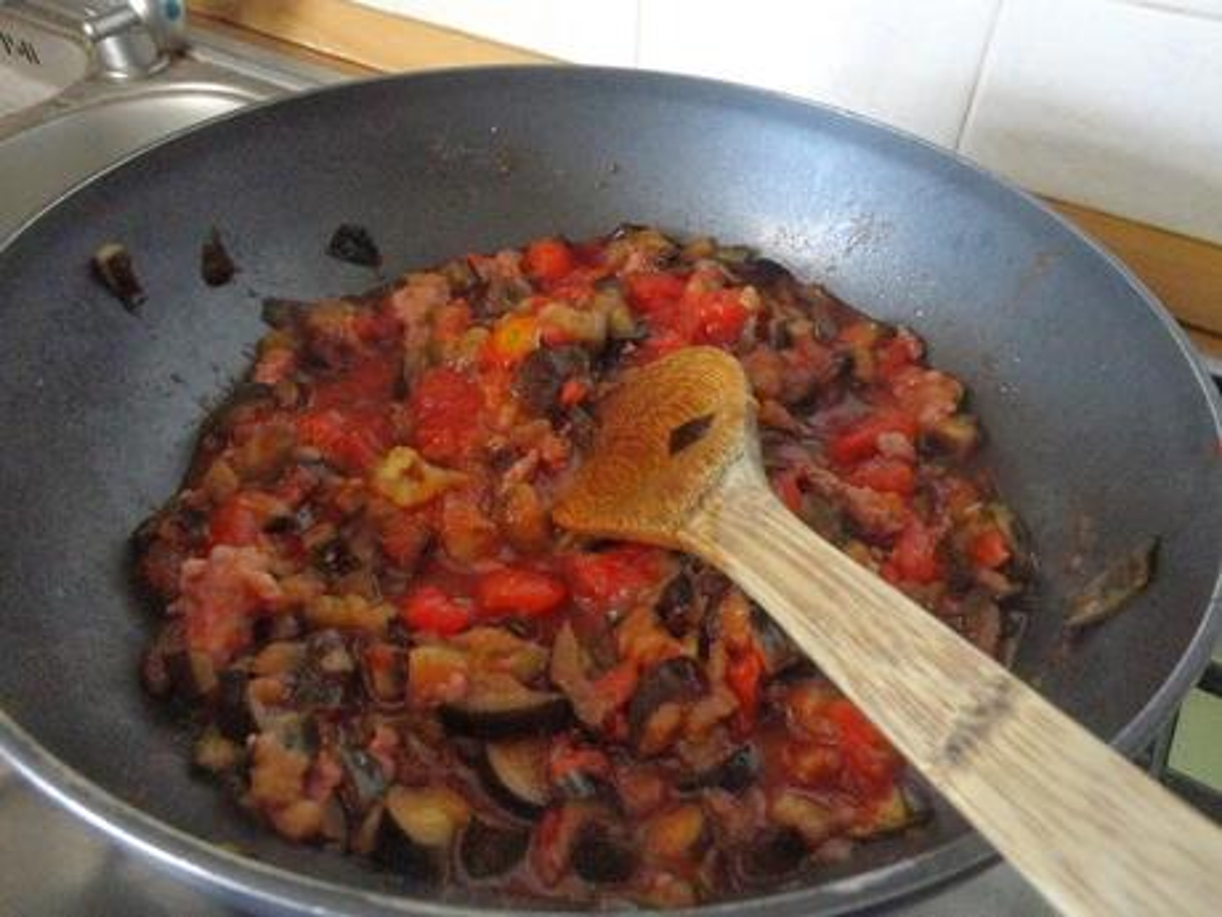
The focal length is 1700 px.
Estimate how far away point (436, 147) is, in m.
0.51
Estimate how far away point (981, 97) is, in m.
0.50
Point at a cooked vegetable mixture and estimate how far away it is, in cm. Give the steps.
Position in the image: (527, 625)
Edges: (160, 602), (1013, 546)
Size in the image = sqrt((1013 - 160)**2 + (602 - 546)**2) = 855 px
True size ~ 21.5 cm
Depth = focal length * true size / size in the image = 1700 * 21.5 / 855 = 42.7 cm
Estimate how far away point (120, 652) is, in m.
0.40
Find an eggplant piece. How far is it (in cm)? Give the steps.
Position in the image: (506, 711)
Edges: (439, 713), (572, 708)
Size in the image = sqrt((572 - 439)**2 + (713 - 708)**2) = 133 px
True size ~ 3.1 cm
Depth = focal length * true size / size in the image = 1700 * 3.1 / 133 = 39.6 cm
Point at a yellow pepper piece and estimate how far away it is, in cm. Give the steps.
Position in the image: (413, 479)
Edges: (373, 474), (463, 482)
Size in the image = sqrt((463 - 373)**2 + (482 - 474)**2) = 90 px
True size ~ 2.4 cm
Depth = focal length * true size / size in the image = 1700 * 2.4 / 90 = 45.3 cm
